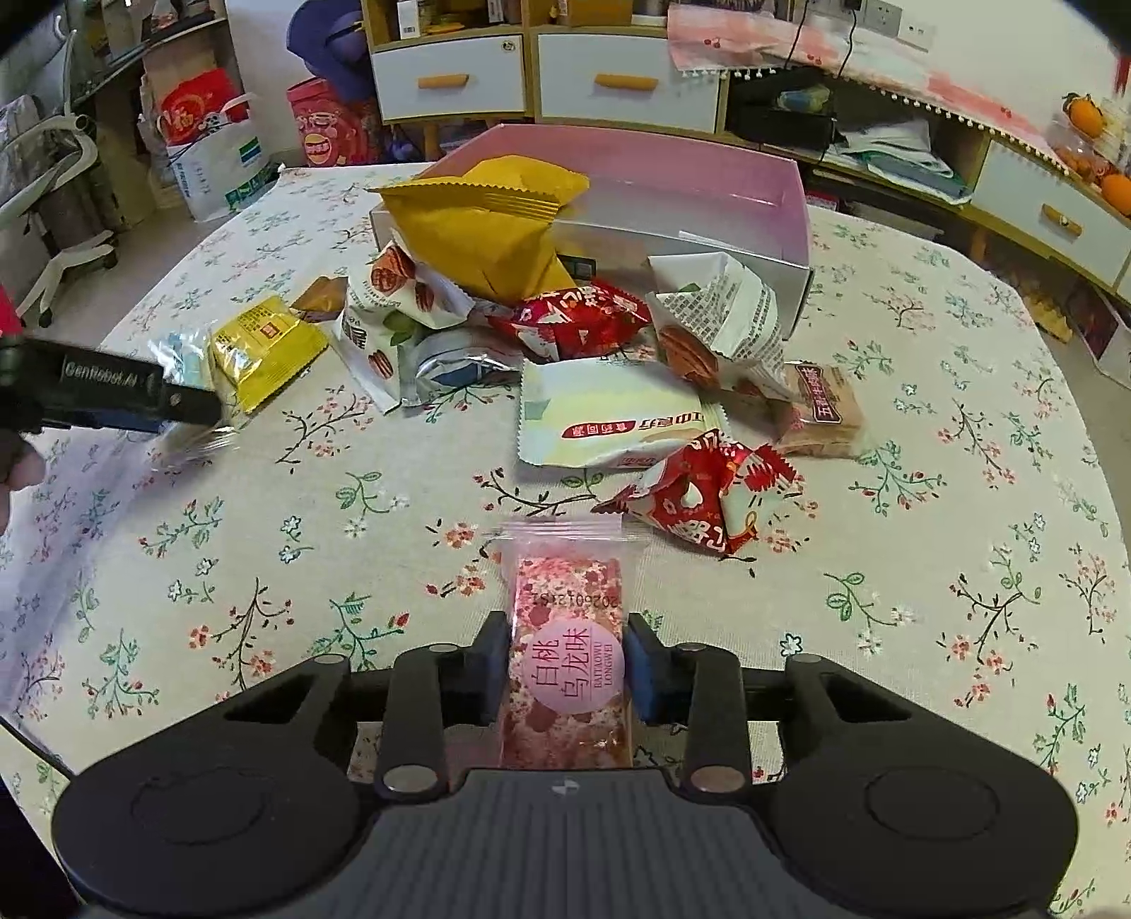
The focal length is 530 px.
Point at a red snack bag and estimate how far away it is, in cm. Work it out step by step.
Location: (712, 489)
Endpoints: (680, 537), (715, 429)
Apparent span = sqrt((715 - 680)^2 + (537 - 429)^2) = 114 px
Actual span ≈ 3.9 cm
Depth = focal length * actual span / apparent span = 530 * 3.9 / 114 = 18.1 cm
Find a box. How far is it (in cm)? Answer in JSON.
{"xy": [661, 196], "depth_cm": 36.0}
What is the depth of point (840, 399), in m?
0.20
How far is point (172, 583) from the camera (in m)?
0.18
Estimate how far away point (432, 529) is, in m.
0.19
